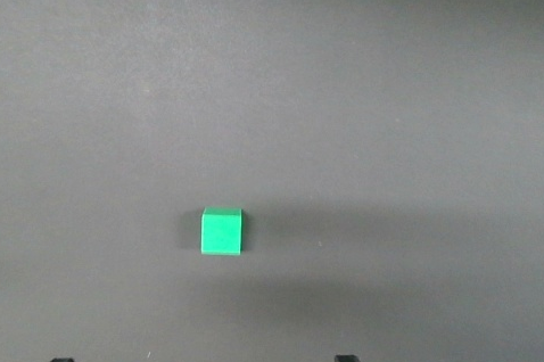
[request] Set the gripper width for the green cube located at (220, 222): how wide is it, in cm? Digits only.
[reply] 3.6
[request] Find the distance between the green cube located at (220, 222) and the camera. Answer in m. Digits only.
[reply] 0.405
